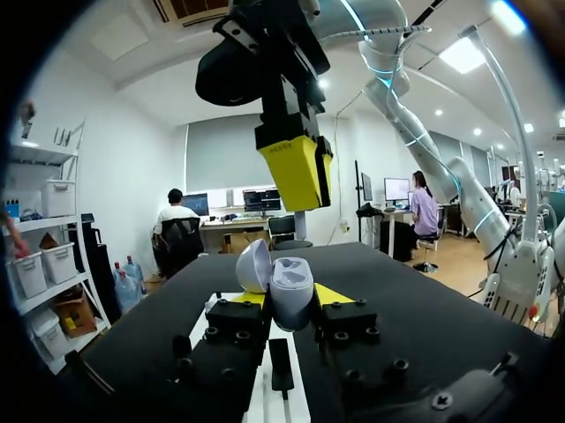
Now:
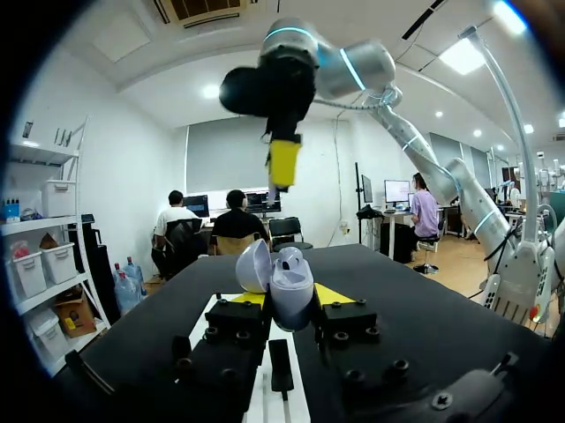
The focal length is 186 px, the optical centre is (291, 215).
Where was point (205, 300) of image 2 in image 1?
[205, 300]
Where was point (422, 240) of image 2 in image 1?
[422, 238]
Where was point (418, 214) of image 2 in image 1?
[417, 212]
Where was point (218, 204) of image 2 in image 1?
[218, 203]
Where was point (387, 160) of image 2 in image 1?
[387, 158]
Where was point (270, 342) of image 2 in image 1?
[270, 341]
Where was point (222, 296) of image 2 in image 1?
[221, 296]
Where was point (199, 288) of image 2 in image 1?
[198, 287]
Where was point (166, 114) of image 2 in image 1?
[165, 112]
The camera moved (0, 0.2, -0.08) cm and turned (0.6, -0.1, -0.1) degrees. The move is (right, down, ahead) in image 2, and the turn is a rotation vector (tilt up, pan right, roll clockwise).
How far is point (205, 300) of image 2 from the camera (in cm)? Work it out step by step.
Same point in image 1: (205, 300)
Lens distortion: too large to triangulate
Estimated depth ≈ 33.9 cm
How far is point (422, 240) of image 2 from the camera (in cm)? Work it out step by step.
Same point in image 1: (422, 238)
Lens distortion: too large to triangulate
Estimated depth ≈ 181.9 cm
